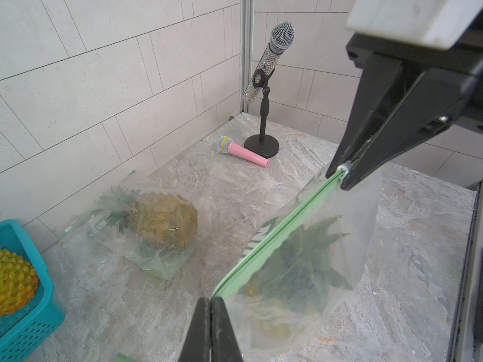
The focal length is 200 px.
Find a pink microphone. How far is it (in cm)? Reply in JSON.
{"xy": [228, 146], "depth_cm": 64.4}
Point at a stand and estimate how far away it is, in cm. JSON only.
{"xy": [260, 144], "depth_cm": 65.9}
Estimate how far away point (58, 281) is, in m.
0.43
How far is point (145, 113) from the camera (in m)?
0.56
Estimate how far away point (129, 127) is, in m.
0.55
